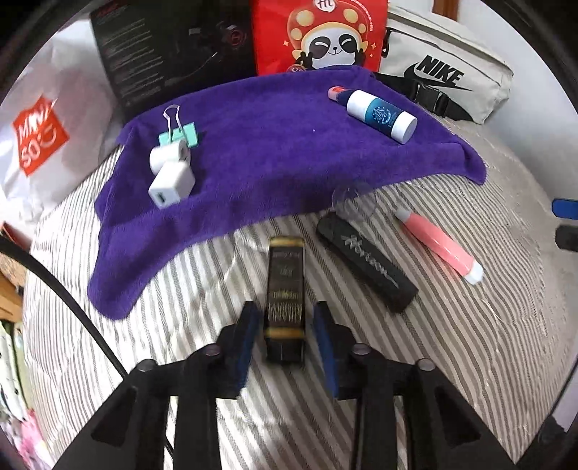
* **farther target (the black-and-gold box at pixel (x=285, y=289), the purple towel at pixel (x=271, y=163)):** The purple towel.
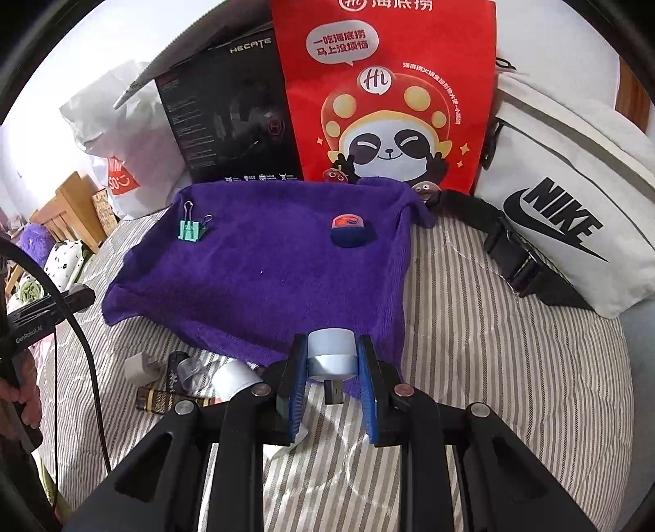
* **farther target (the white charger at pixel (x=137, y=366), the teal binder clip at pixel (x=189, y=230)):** The teal binder clip.
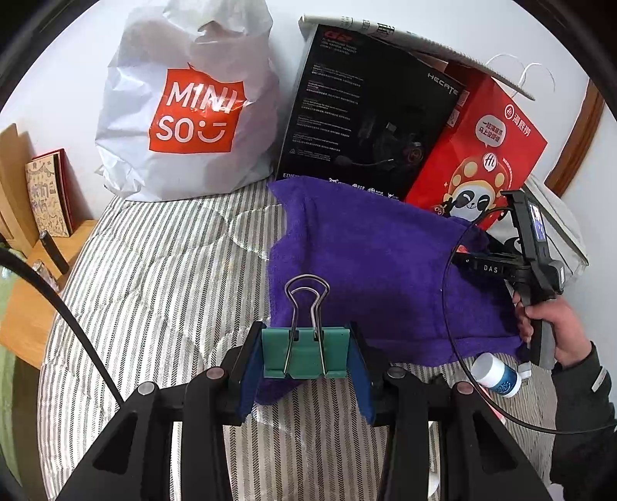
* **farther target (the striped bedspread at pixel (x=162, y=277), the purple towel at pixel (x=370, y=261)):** The purple towel.
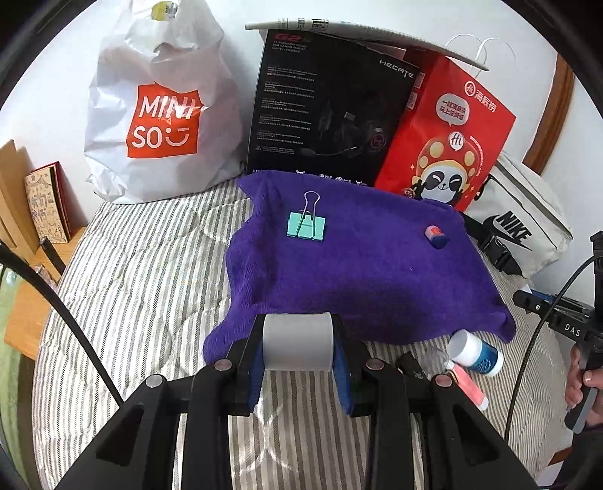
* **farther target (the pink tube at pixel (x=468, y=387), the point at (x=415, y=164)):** The point at (x=415, y=164).
